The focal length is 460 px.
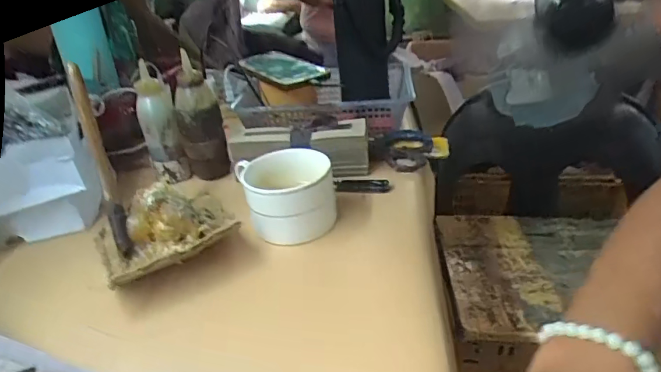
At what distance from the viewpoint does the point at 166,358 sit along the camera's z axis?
0.367 meters

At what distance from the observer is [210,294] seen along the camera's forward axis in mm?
401

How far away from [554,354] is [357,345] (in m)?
0.223

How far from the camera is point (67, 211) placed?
1.540 feet

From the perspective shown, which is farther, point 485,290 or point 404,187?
point 485,290

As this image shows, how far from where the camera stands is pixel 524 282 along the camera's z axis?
0.589 metres

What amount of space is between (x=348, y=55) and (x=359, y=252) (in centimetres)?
40.0

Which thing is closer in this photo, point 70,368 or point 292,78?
point 70,368

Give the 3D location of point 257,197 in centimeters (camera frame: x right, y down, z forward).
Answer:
(-6.6, 1.1, 41.5)

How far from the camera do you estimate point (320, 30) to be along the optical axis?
5.665 ft

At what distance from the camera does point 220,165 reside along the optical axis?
553 millimetres

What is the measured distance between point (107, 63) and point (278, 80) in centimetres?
28.9

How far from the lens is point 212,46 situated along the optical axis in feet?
4.757

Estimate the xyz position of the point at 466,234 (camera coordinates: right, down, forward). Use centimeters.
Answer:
(20.6, 7.4, 69.5)

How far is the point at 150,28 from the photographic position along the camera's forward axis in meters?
0.795

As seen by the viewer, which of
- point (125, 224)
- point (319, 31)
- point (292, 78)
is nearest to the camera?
point (125, 224)

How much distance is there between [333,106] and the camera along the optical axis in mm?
593

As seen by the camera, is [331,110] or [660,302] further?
[331,110]

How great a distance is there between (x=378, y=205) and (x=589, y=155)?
61.1 centimetres

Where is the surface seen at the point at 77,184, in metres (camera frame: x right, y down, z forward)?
(-0.251, -0.001, 0.457)

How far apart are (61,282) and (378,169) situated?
0.340 metres

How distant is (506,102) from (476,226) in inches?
9.71

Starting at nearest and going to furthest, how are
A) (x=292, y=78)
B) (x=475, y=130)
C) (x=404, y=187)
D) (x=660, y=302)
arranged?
(x=660, y=302) < (x=404, y=187) < (x=292, y=78) < (x=475, y=130)
